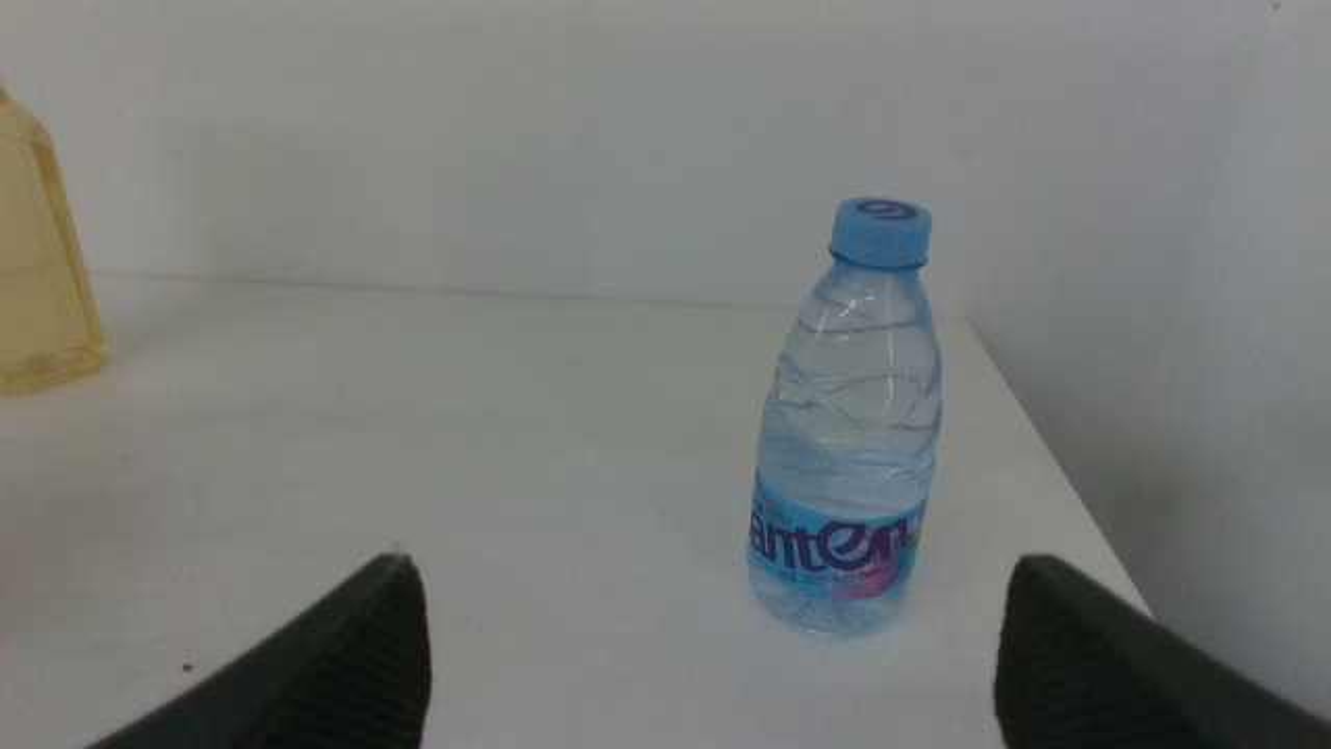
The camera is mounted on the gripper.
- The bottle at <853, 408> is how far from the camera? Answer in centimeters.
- Approx. 32.7cm.
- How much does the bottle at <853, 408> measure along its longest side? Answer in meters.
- Approx. 0.169m.
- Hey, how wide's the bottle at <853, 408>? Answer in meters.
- Approx. 0.063m.
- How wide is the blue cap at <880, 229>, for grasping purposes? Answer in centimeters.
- Approx. 3.0cm.
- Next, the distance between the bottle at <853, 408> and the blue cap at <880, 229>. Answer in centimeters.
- Approx. 6.3cm.
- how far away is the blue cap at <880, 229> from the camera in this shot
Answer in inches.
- Approx. 12.0in.
